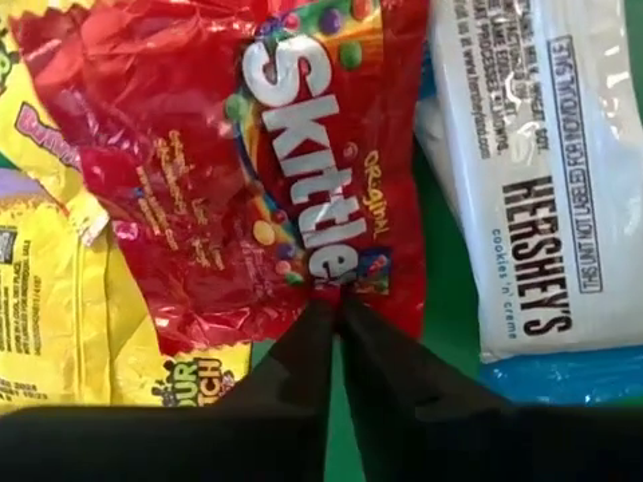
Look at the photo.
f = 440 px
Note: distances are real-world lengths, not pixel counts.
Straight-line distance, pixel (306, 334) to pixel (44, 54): 6.6 centimeters.
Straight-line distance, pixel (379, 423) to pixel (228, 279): 4.3 centimeters.
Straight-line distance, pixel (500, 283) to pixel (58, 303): 10.1 centimeters.
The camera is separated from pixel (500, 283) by 8.2 centimeters.
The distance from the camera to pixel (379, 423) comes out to 7.2 centimeters.
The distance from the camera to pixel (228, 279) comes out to 9.3 centimeters.
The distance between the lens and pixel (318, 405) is 5.9 centimeters.
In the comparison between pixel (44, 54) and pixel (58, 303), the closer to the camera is pixel (44, 54).
